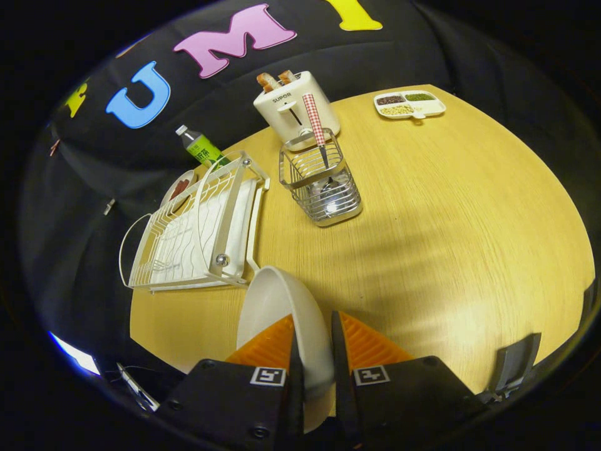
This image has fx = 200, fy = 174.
**Question:** quick check: the surface at column 152, row 240 or the surface at column 378, row 268 closer to cam?
**Answer:** the surface at column 378, row 268

**Question:** Give a pixel on a divided tray, and its distance along the optical axis in centimetres. Don't guess: give "unknown" if it isn't shown.
**Answer:** column 410, row 105, 31.9 centimeters

**Question:** Locate the round wooden table and estimate the distance from the camera (centimetres). Don't guess: give "unknown" if it isn't shown.
**Answer:** column 446, row 207, 19.6 centimeters

**Question:** How far is the surface at column 428, row 320 from the surface at column 249, row 123 (centimetres)?
**Answer:** 78.3 centimeters

**Question:** what is distance of the toaster to the camera
(Unit: centimetres)
Don't guess: give "unknown" if it isn't shown.
**Answer:** 30.2 centimeters

